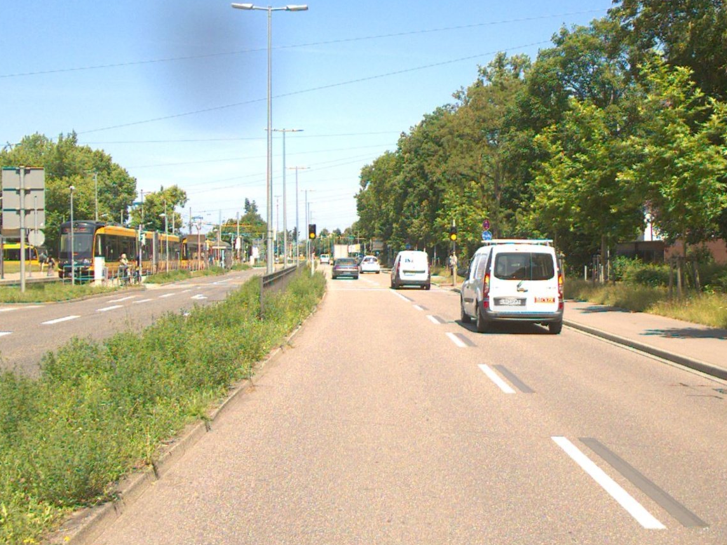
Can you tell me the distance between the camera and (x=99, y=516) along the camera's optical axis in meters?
5.69

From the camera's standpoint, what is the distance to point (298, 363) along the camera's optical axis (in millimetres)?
14734

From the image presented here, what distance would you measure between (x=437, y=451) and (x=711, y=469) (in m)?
2.09

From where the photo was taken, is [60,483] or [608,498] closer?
[60,483]

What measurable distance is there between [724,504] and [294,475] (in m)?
2.88

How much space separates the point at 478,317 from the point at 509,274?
6.18 ft

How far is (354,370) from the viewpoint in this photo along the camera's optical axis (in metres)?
14.0

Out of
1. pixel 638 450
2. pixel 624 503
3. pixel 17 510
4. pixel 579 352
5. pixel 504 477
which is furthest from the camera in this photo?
pixel 579 352

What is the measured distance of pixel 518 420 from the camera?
32.1 feet

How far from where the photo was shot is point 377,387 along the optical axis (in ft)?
39.9

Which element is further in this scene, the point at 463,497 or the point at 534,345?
the point at 534,345

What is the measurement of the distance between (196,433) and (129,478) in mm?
1752

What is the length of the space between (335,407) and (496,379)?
3.01m

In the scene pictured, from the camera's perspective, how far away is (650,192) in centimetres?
2592

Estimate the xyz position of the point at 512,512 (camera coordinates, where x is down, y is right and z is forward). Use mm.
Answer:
(1390, 906, 6217)

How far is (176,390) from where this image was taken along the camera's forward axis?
972 cm

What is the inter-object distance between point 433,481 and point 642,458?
192 centimetres

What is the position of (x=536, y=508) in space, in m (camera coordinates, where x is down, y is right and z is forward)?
(1.40, 1.08, 6.38)

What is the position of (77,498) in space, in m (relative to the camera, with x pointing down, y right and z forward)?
(1.22, -1.62, 5.88)

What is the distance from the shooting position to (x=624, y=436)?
8948mm

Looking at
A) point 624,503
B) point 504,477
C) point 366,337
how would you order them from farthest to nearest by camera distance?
1. point 366,337
2. point 504,477
3. point 624,503

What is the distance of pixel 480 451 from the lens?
8267mm

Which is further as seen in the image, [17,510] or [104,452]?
[104,452]
